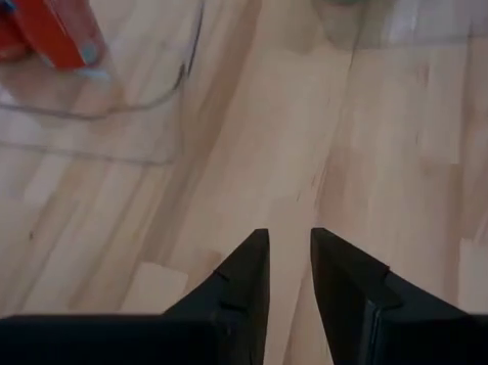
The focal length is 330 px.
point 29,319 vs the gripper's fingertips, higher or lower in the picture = lower
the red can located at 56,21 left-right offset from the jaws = 18 cm left
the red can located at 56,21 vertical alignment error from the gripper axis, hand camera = 9 cm up
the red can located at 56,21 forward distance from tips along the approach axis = 20 cm
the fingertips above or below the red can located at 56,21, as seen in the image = below
